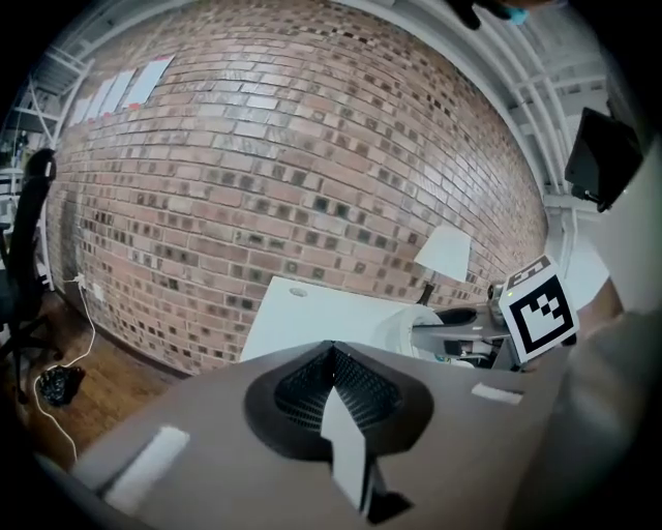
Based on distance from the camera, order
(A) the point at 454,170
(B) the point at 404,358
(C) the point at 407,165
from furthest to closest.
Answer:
(A) the point at 454,170 > (C) the point at 407,165 > (B) the point at 404,358

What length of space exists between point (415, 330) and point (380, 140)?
63.1 cm

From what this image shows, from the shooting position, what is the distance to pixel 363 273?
59.9 cm

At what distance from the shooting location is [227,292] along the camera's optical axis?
508 millimetres

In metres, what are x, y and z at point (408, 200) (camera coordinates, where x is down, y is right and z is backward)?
(-0.255, 0.311, -0.559)

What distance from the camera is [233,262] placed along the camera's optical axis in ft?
1.605

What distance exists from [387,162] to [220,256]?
691 millimetres

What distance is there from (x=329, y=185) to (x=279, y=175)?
0.167 meters

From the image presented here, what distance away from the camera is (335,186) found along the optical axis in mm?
496

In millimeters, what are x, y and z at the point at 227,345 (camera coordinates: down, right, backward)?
(349, -443, -555)

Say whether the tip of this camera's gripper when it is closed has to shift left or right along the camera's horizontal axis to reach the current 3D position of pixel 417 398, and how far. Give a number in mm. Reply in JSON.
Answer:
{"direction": "right", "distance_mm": 23}

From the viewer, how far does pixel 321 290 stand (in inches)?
21.35

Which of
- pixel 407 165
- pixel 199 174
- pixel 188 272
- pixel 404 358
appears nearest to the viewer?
pixel 404 358

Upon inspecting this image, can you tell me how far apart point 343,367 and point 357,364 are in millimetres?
19

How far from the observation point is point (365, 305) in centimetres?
52.4

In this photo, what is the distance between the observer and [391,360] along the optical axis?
0.069m

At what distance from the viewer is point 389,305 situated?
59.2 centimetres

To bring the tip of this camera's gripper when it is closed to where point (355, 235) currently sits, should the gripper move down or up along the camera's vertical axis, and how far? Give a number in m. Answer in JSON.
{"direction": "up", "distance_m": 0.157}

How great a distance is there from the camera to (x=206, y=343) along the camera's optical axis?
21.00 inches

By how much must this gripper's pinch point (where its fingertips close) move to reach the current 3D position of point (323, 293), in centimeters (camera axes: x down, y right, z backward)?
(4.6, -3.1, -41.1)

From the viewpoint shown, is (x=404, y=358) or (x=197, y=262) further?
(x=197, y=262)

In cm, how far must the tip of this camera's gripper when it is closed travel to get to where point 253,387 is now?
7.3

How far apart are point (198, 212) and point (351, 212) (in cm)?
53.2

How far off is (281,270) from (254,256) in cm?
10.5

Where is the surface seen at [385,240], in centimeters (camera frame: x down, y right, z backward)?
(-9.2, 21.5, -58.3)

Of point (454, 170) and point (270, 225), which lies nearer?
point (270, 225)

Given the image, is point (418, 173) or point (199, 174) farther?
point (418, 173)
